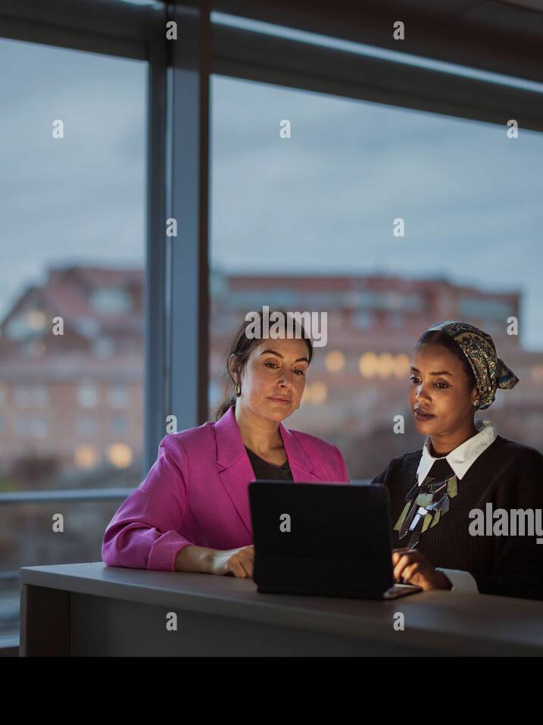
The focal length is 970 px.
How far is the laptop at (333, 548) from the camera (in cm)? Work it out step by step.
Edges: (256, 586), (420, 590)
Physical size: about 27.9 cm
Size in the image = sqrt((420 - 256)^2 + (590 - 586)^2) = 164 px
Distance = focal length * physical size / size in the image = 970 * 27.9 / 164 = 165.0 cm
